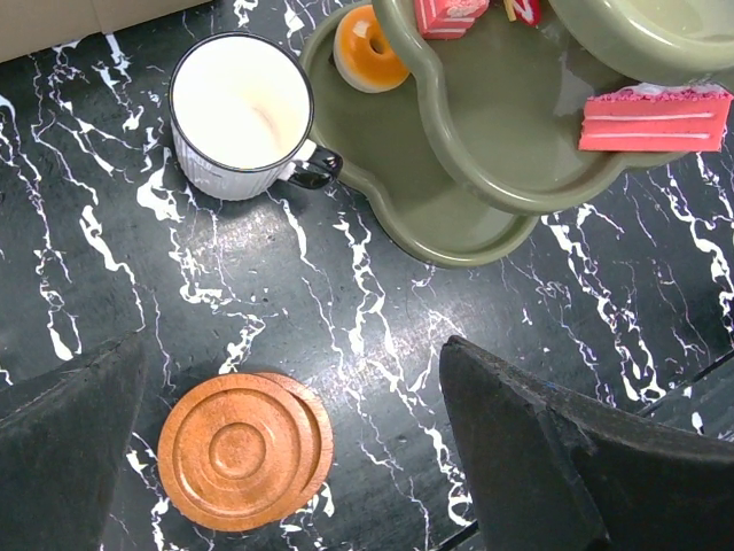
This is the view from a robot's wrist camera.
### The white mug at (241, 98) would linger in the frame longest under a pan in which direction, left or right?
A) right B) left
B

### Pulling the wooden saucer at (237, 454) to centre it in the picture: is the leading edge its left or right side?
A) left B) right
B

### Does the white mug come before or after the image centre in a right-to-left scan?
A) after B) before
A

